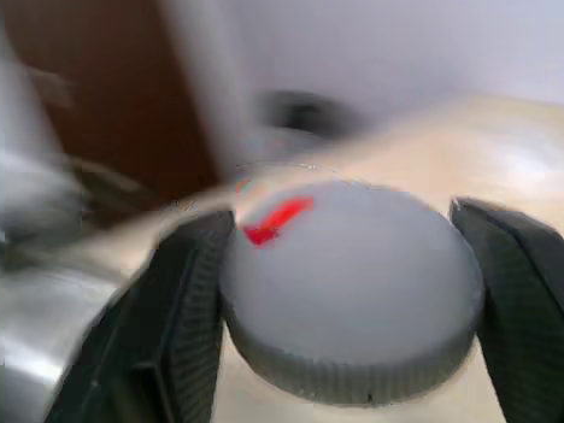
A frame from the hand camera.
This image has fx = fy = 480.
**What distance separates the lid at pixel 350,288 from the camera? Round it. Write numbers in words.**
eight centimetres

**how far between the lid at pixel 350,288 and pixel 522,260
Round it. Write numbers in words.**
three centimetres

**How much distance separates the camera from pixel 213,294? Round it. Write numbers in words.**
eight centimetres

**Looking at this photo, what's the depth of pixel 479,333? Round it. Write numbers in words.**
eight centimetres

